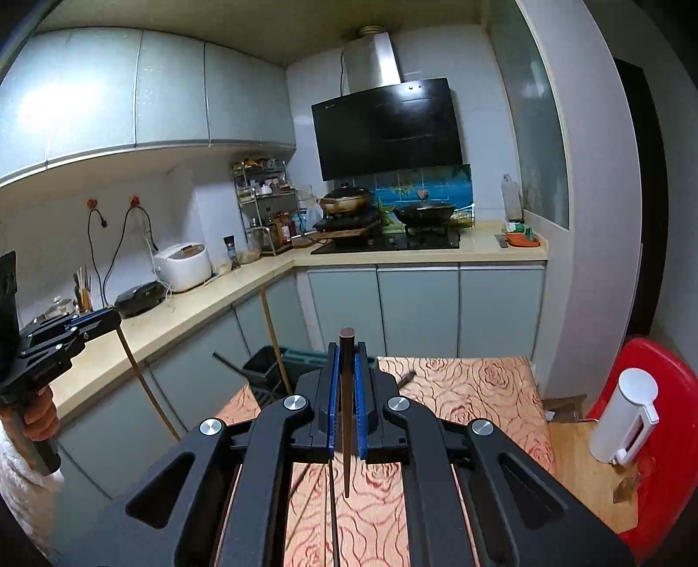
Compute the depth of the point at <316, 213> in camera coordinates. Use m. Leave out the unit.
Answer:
1.76
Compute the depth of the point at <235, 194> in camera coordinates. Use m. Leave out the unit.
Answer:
1.46
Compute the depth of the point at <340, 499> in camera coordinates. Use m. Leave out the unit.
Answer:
0.30
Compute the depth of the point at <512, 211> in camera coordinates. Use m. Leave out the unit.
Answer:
1.24
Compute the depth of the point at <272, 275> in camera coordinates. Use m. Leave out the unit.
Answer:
1.20
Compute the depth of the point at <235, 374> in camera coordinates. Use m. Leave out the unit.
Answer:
0.99
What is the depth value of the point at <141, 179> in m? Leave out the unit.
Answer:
1.09
